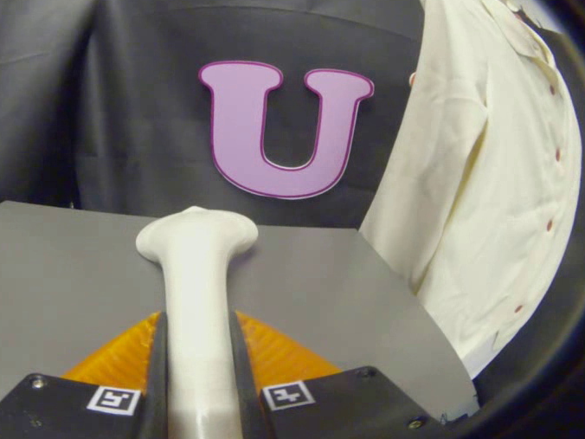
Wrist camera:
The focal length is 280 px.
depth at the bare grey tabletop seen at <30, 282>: 6.1 inches
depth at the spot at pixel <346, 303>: 9.0 inches
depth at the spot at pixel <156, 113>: 17.5 inches
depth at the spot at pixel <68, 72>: 11.5 inches
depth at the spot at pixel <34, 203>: 12.4 inches
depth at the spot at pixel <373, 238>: 12.2 inches
